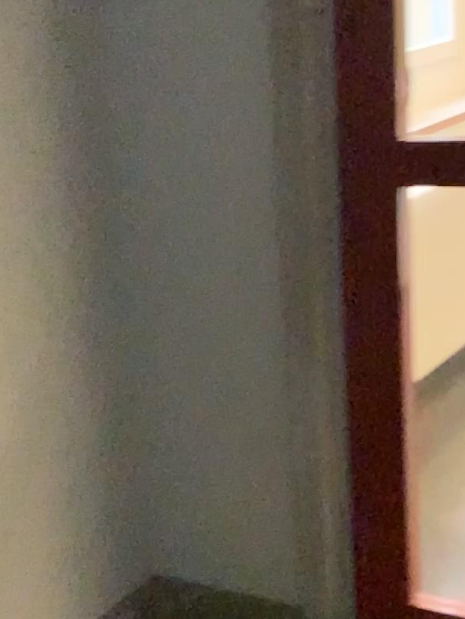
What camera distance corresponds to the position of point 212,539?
2849 millimetres

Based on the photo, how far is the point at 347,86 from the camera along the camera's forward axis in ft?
7.96

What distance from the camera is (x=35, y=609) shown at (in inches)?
104

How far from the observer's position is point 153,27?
2572 millimetres

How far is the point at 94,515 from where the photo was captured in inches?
111

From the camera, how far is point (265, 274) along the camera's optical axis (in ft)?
8.59

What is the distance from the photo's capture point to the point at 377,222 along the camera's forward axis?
2.45m

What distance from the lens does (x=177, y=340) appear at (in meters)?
2.75

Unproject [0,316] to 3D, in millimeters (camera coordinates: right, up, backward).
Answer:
(-462, -13, -2477)

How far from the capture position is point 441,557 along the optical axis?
10.1ft
